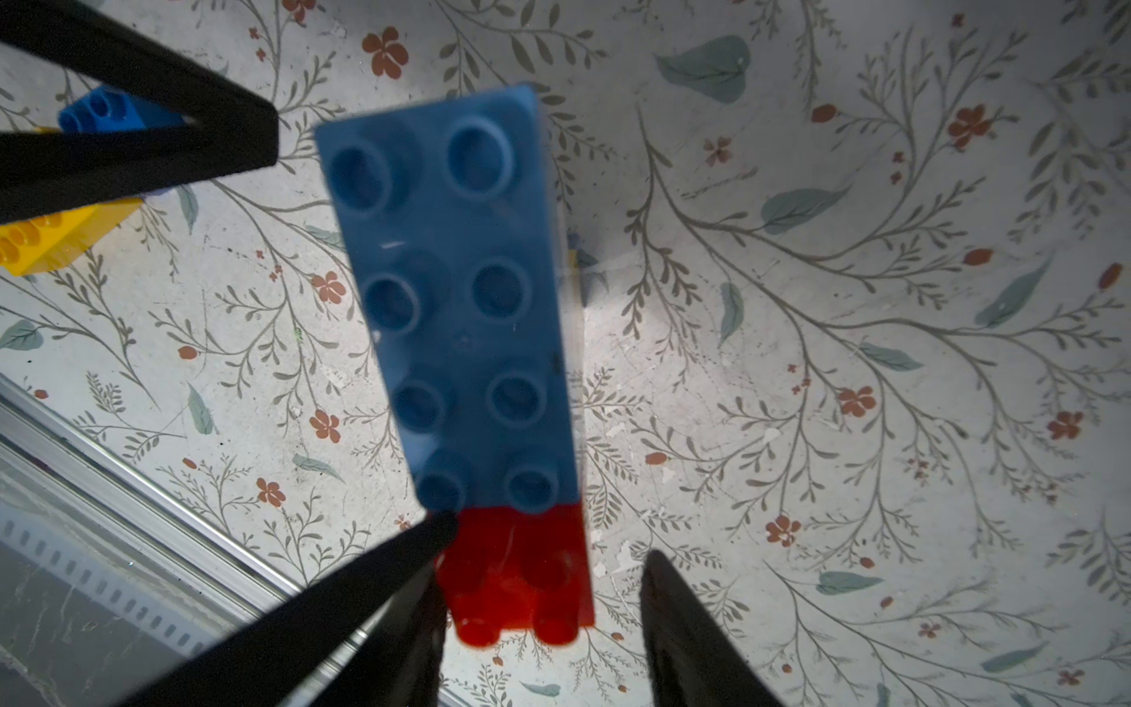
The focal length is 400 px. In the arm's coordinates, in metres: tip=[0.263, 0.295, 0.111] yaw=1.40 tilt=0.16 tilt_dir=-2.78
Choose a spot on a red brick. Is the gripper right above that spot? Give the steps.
Red brick: pixel (521, 575)
Spot straight below the gripper: (551, 572)
Offset right in the image ≈ -0.005 m
Offset up in the image ≈ 0.012 m
Image right, in the arm's axes = (cos(yaw), sin(yaw)) = (cos(1.40), sin(1.40)) = (0.170, 0.985)
Image up, in the arm's axes = (-sin(yaw), cos(yaw)) = (-0.985, 0.170)
Move = offset right · image right + offset up · image up = -0.005 · (0.170, 0.985) + 0.012 · (-0.985, 0.170) = (-0.013, -0.003) m
Target = tip + move = (0.263, 0.295) + (-0.013, -0.003) = (0.250, 0.292) m
Length of the move = √((-0.013)² + (-0.003)²) = 0.013 m
Lined up (within 0.02 m)? 0.013 < 0.02, so yes
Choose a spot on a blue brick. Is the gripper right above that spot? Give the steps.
Blue brick: pixel (466, 293)
Spot straight below the gripper: (551, 572)
Offset right in the image ≈ -0.011 m
Offset up in the image ≈ 0.066 m
Image right, in the arm's axes = (cos(yaw), sin(yaw)) = (cos(1.40), sin(1.40)) = (0.170, 0.985)
Image up, in the arm's axes = (-sin(yaw), cos(yaw)) = (-0.985, 0.170)
Move = offset right · image right + offset up · image up = -0.011 · (0.170, 0.985) + 0.066 · (-0.985, 0.170) = (-0.067, 0.000) m
Target = tip + move = (0.263, 0.295) + (-0.067, 0.000) = (0.196, 0.295) m
Length of the move = √((-0.067)² + 0.000²) = 0.067 m
Lined up (within 0.02 m)? 0.067 ≥ 0.02, so no
